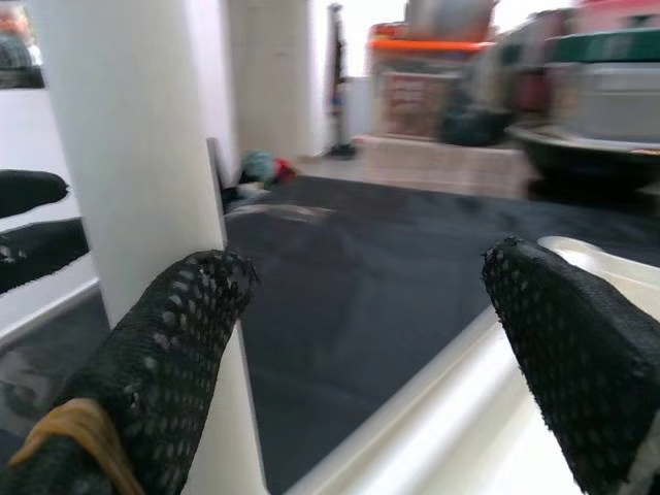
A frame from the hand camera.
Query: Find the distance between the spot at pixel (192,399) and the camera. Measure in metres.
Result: 0.069
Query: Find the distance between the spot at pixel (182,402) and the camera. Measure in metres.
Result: 0.066
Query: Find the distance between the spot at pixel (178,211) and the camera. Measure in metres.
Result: 0.097
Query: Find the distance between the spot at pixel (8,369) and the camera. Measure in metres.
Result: 0.343
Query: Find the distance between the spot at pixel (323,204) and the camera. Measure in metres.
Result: 0.757
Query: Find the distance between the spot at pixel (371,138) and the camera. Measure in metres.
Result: 1.180
